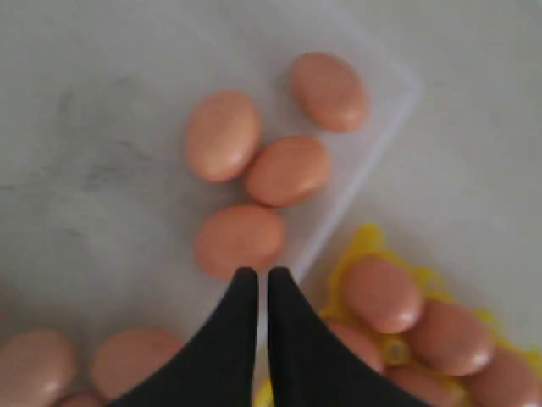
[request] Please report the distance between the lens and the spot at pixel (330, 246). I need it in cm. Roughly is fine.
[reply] 29 centimeters or so.
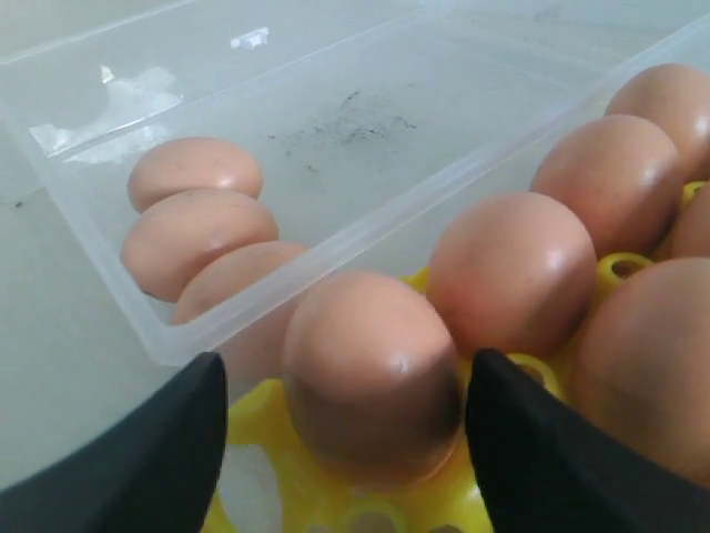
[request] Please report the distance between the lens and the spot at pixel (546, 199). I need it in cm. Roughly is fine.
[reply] 14 centimeters or so.
